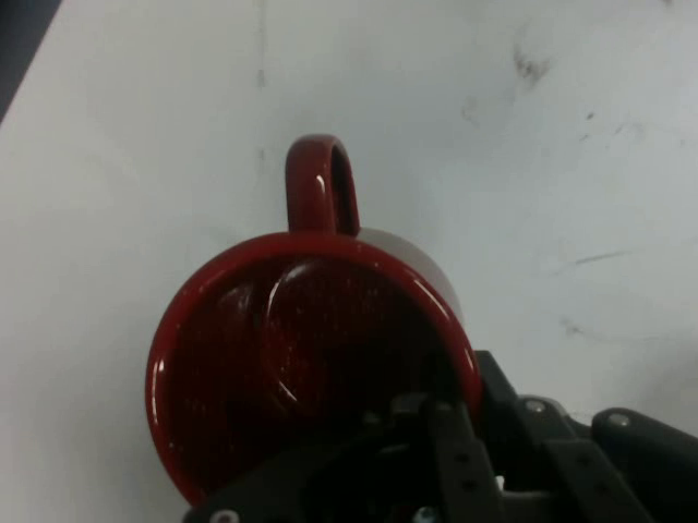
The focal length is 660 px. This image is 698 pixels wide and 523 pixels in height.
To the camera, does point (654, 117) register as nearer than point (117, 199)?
Yes

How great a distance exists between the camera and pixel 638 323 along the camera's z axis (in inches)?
12.74

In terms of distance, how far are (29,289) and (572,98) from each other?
0.316 meters

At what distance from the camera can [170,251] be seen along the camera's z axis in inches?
14.55

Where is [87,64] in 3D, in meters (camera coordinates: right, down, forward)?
(-0.151, -0.113, 0.383)

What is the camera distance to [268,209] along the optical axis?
14.15 inches

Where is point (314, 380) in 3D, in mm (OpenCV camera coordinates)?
(-12, 41, 227)

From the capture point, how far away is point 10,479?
38.6 cm

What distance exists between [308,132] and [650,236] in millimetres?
181

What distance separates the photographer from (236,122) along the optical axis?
14.35 inches

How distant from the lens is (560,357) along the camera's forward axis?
0.329 metres

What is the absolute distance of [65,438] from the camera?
37.9 centimetres

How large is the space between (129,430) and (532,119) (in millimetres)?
275

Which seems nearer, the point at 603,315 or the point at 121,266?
the point at 603,315

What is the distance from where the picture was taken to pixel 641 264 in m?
0.324

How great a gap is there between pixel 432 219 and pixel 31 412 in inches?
10.03

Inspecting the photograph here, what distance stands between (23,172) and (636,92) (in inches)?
13.32

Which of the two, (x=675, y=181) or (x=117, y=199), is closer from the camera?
(x=675, y=181)

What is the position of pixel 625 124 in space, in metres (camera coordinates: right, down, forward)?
(0.135, -0.067, 0.327)

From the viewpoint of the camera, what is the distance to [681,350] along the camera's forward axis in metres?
0.320

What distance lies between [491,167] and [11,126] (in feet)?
0.912
